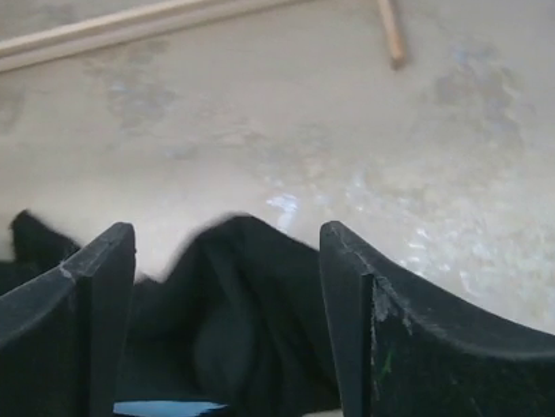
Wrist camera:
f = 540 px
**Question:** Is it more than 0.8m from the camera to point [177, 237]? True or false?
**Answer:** false

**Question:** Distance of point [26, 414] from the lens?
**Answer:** 6.9cm

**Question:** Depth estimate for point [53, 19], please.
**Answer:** 75.1cm

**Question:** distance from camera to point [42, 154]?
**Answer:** 66.2cm

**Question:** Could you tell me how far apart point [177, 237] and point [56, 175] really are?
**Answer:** 19.2cm

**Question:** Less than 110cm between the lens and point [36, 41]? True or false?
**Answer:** true

